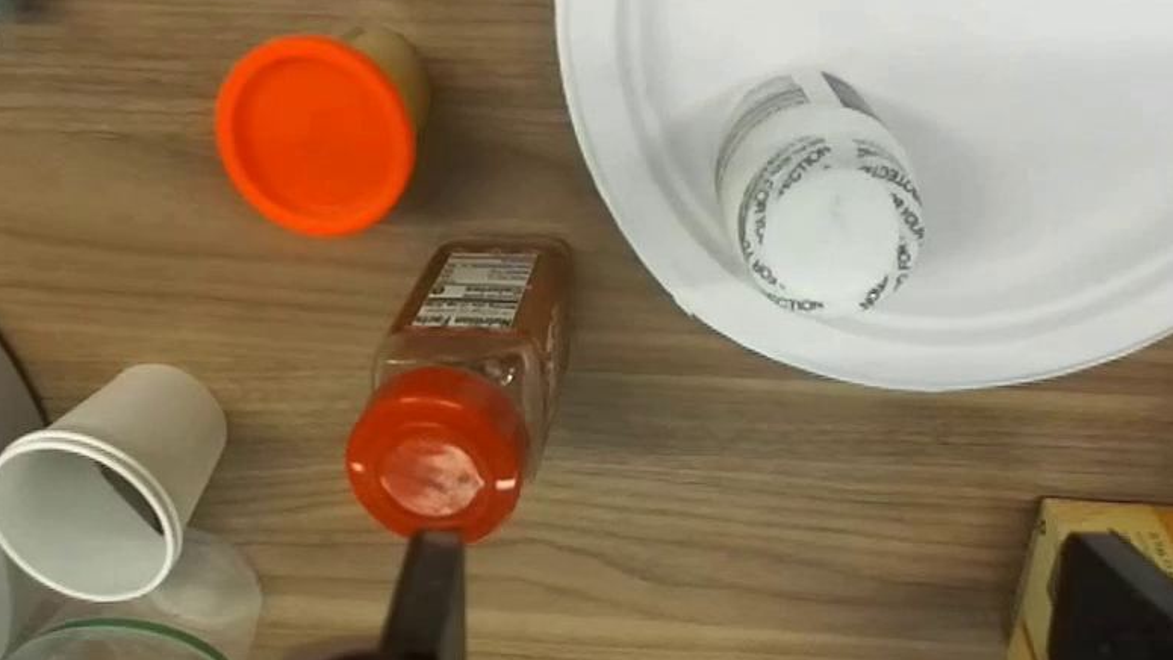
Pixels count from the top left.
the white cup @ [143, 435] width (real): 0.080 m.
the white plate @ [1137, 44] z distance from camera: 0.295 m.
